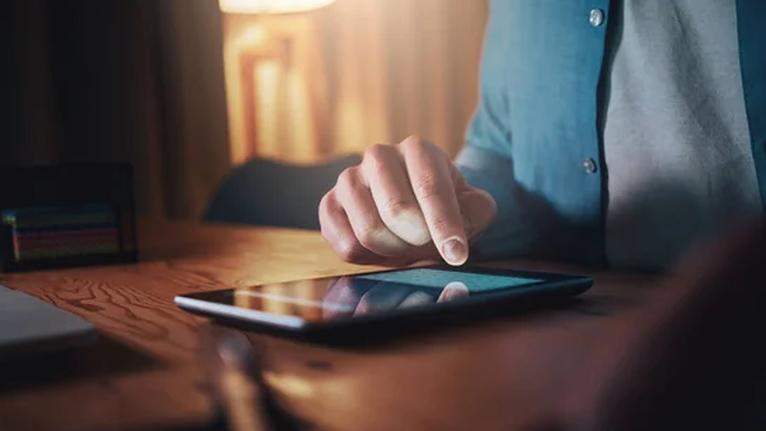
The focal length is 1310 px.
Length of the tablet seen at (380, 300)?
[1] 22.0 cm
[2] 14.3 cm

1

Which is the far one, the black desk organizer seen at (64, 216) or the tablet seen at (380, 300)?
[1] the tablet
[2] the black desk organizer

2

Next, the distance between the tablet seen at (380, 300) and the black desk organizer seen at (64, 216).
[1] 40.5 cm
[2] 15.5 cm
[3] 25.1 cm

1

